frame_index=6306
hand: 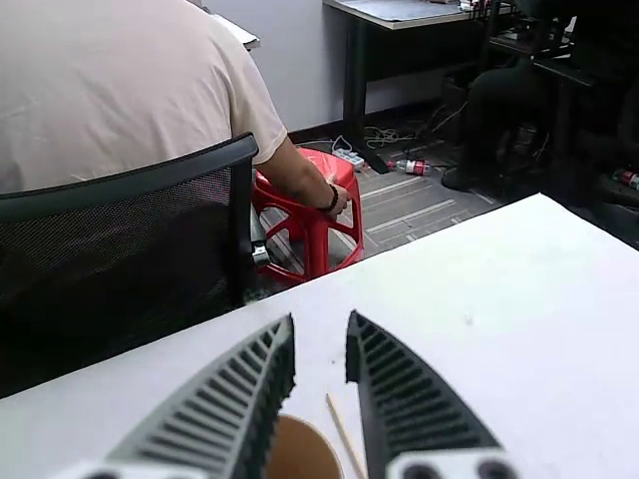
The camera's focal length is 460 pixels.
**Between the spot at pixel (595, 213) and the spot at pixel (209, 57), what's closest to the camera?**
the spot at pixel (209, 57)

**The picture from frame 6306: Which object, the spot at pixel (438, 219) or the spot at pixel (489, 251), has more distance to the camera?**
the spot at pixel (438, 219)

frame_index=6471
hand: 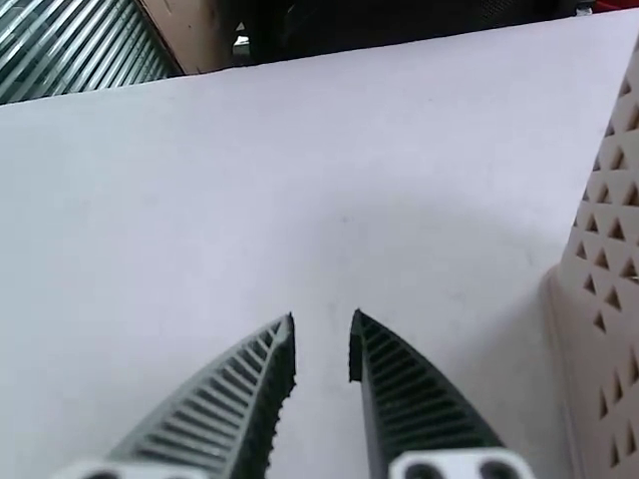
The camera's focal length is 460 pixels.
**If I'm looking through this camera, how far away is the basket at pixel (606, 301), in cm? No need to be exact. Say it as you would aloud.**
fourteen centimetres

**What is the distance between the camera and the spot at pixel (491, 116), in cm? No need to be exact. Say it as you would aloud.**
twenty-seven centimetres

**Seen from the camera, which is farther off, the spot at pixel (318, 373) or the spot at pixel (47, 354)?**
the spot at pixel (47, 354)

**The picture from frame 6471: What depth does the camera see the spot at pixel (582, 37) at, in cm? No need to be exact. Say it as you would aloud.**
twenty-nine centimetres

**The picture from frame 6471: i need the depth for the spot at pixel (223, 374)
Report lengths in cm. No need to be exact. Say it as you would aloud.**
eleven centimetres

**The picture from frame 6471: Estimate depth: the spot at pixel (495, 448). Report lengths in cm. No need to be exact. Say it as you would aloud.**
eight centimetres

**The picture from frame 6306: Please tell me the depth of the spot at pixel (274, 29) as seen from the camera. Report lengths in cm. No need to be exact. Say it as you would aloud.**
one hundred eighty-eight centimetres

